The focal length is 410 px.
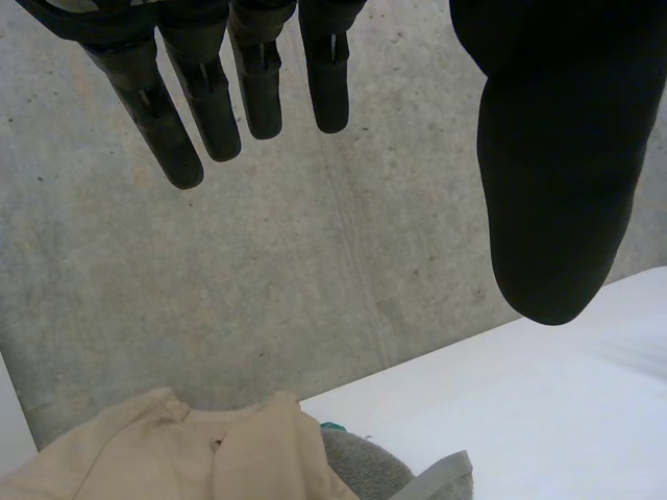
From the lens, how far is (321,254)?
71.4 cm

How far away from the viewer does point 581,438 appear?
416mm

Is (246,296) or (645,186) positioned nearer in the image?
(246,296)

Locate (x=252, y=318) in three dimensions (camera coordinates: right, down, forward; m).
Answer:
(-0.138, 0.110, 0.692)

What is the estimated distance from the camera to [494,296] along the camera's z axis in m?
0.791

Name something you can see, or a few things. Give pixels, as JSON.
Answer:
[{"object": "tan garment", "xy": [177, 453]}]

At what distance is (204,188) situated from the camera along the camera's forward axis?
0.667 meters

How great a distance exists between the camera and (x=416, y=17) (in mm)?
735

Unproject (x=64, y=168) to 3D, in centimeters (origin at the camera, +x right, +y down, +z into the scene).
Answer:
(-41.4, -13.1, 62.1)

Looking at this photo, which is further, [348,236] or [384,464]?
[348,236]

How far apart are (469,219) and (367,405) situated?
391 mm

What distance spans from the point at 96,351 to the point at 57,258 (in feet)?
0.512

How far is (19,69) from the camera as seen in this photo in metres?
0.603

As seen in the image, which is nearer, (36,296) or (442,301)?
(36,296)

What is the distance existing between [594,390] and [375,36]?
0.642 meters

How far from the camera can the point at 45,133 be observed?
61.4cm

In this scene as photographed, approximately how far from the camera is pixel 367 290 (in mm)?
734

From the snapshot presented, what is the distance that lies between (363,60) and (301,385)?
581mm
